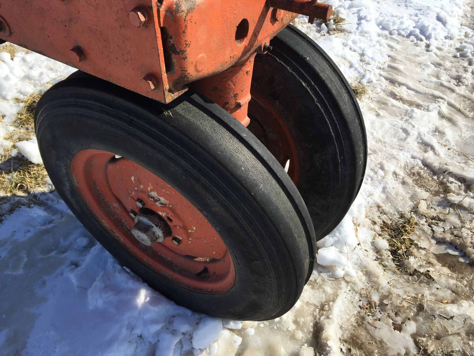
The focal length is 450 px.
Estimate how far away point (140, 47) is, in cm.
73.5
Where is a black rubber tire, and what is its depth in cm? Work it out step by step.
Location: (197, 177)
Edge pixels: (55, 84), (306, 276)
Span in the image = sqrt((306 - 55)**2 + (276 - 84)**2) = 316 px
Physical span ~ 61.0 cm
Distance from the camera = focal length * physical span / span in the image = 450 * 61.0 / 316 = 86.9 cm
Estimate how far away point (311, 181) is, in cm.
118.5
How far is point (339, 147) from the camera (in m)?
1.113
